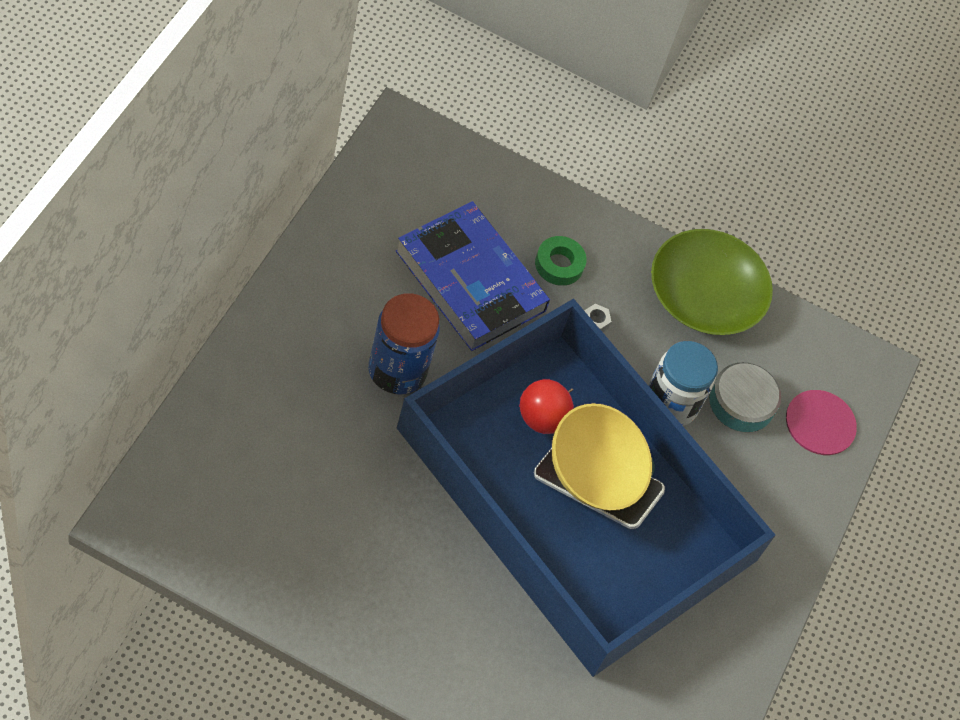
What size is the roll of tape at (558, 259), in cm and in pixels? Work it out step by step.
Actual size ≈ 6.3 cm
Edge pixels: (537, 253), (583, 268)
Apparent size = √((583 − 537)² + (268 − 253)²) = 48 px
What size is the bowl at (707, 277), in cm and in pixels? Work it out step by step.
Actual size ≈ 15.7 cm
Edge pixels: (669, 239), (754, 324)
Apparent size = √((754 − 669)² + (324 − 239)²) = 120 px
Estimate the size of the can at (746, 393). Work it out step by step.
Actual size ≈ 8.8 cm
Edge pixels: (727, 426), (762, 368)
Apparent size = √((762 − 727)² + (426 − 368)²) = 68 px
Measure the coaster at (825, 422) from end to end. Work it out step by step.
Actual size ≈ 9.0 cm
Edge pixels: (786, 422), (855, 422)
Apparent size = 855 − 786 = 69 px
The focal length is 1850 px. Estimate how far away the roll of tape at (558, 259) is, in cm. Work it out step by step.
Distance from the camera = focal length × actual size / apparent size = 1850 × 6.3 / 48 = 242.8 cm
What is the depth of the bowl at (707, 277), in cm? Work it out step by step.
Distance from the camera = focal length × actual size / apparent size = 1850 × 15.7 / 120 = 242.0 cm
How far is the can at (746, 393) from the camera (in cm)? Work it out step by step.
Distance from the camera = focal length × actual size / apparent size = 1850 × 8.8 / 68 = 239.4 cm
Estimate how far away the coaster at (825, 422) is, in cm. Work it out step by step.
Distance from the camera = focal length × actual size / apparent size = 1850 × 9.0 / 69 = 241.3 cm
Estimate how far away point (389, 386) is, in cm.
222.8
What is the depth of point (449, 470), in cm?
215.4
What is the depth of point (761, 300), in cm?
237.7
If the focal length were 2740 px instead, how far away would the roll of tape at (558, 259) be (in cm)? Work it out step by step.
Distance from the camera = focal length × actual size / apparent size = 2740 × 6.3 / 48 = 359.6 cm
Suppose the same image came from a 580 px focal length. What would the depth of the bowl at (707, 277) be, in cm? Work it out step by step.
Distance from the camera = focal length × actual size / apparent size = 580 × 15.7 / 120 = 75.9 cm
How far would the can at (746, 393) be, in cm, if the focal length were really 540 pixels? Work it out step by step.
Distance from the camera = focal length × actual size / apparent size = 540 × 8.8 / 68 = 69.9 cm
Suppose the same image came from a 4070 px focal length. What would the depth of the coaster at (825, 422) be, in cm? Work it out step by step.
Distance from the camera = focal length × actual size / apparent size = 4070 × 9.0 / 69 = 530.9 cm
